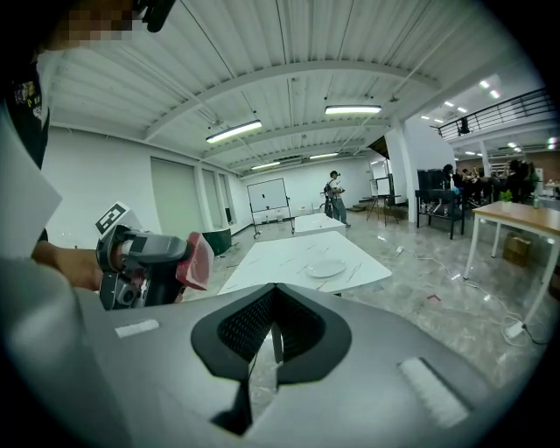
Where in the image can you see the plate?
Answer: x=326, y=269
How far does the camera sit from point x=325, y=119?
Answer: 2.85 m
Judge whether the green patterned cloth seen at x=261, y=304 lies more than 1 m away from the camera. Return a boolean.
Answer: not in view
